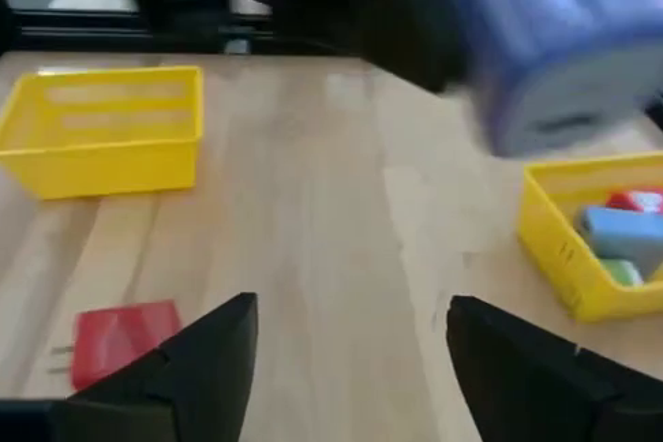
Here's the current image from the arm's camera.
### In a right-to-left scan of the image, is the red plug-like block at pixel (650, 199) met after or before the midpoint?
before

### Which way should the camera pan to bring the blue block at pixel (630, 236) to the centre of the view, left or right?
right

